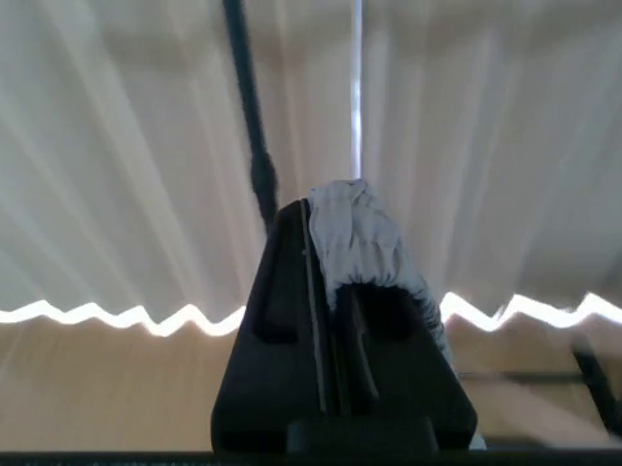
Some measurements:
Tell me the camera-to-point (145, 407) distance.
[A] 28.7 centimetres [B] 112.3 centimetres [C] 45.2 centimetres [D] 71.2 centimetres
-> B
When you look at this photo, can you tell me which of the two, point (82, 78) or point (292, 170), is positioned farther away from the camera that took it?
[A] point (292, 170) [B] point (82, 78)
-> A
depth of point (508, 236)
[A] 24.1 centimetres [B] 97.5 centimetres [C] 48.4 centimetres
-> B
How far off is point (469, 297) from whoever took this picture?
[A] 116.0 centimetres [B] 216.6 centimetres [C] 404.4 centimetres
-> A
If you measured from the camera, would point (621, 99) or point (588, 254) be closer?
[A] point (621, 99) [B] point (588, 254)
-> A
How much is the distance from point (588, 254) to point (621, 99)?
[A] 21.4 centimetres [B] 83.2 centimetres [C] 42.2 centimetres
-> C
